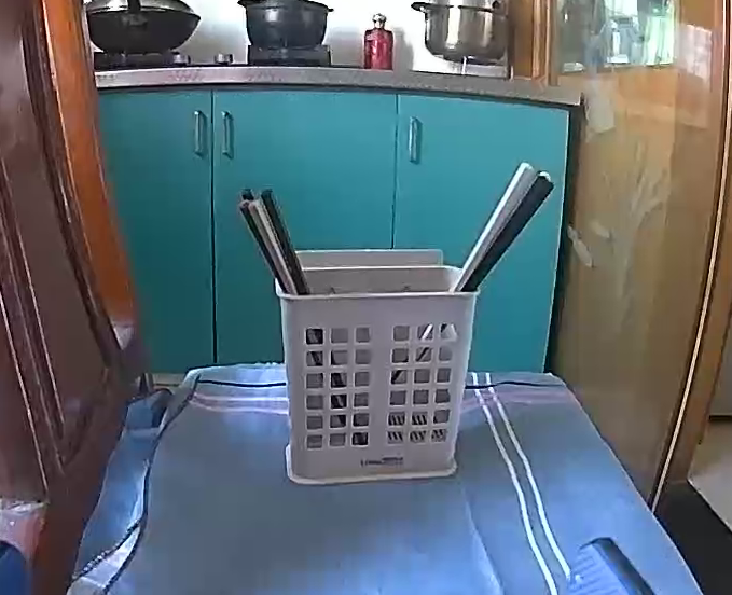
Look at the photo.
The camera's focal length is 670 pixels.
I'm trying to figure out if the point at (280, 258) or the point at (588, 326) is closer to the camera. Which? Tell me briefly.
Should be the point at (280, 258).
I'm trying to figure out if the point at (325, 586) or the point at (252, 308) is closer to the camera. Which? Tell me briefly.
Should be the point at (325, 586).
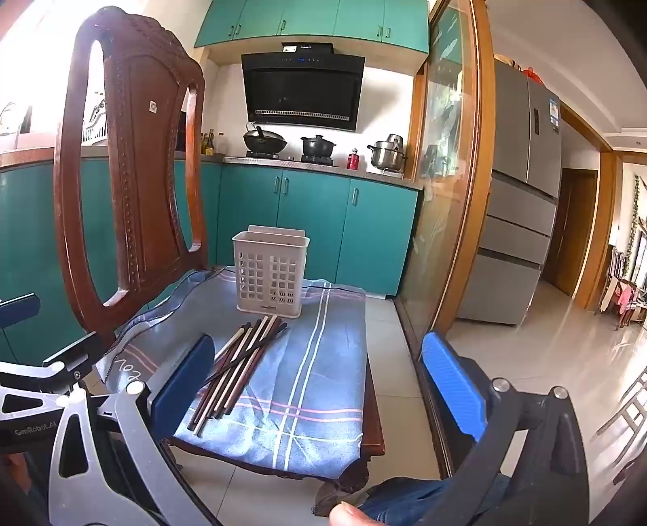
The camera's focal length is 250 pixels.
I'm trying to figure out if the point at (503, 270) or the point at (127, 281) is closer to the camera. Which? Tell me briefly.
Should be the point at (127, 281).
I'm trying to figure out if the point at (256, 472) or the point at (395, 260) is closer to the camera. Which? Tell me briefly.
Should be the point at (256, 472).
